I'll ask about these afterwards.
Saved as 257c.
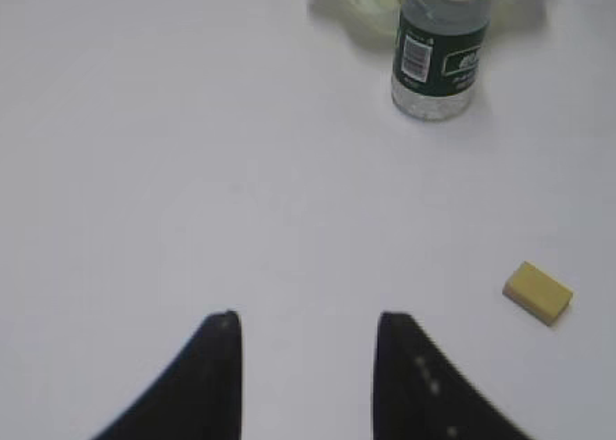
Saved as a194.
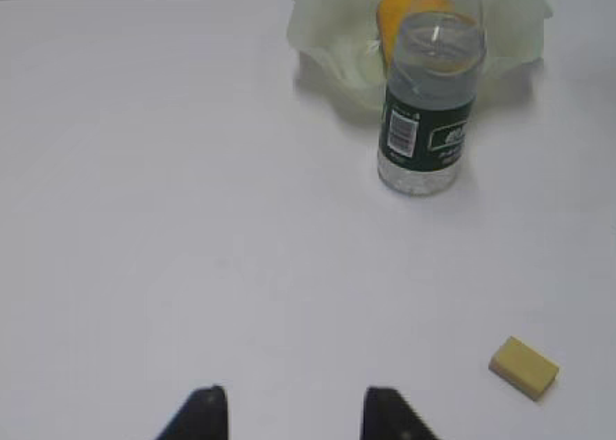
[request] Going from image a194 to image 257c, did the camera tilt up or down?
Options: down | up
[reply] down
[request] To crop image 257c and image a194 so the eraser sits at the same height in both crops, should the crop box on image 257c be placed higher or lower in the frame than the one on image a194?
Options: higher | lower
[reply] higher
